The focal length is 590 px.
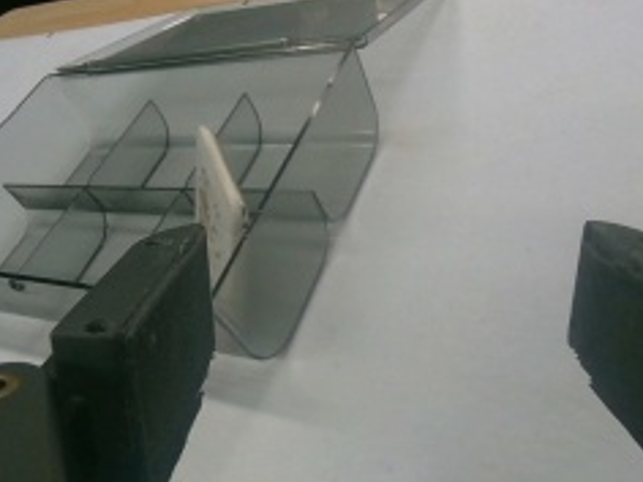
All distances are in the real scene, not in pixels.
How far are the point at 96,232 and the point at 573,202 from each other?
20.3cm

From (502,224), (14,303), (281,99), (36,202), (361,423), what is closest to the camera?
(361,423)

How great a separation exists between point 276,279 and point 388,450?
0.06 m

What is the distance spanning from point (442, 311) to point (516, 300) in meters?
0.02

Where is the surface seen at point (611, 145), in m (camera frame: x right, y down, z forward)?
(0.105, -0.034, 0.210)

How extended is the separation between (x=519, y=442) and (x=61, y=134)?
279 millimetres

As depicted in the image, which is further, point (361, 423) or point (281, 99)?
point (281, 99)

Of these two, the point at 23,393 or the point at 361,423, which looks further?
the point at 361,423

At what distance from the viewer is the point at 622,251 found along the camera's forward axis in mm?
87

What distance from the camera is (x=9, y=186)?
296 mm

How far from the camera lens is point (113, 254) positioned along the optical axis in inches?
10.71

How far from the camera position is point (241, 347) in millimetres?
183

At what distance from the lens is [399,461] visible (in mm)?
163

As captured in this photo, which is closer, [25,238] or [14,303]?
[14,303]

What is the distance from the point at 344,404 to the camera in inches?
7.12

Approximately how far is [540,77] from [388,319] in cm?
12.9

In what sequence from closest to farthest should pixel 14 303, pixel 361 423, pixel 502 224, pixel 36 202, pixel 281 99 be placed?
pixel 361 423, pixel 502 224, pixel 14 303, pixel 281 99, pixel 36 202

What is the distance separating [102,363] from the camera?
0.07 metres

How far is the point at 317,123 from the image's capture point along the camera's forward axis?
209 mm

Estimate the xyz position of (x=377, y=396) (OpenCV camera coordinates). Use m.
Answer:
(0.017, 0.048, 0.179)

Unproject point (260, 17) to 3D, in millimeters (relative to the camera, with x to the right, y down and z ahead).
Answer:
(-37, -136, 370)

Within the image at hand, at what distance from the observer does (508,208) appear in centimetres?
20.9

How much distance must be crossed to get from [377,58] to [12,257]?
20.8 cm
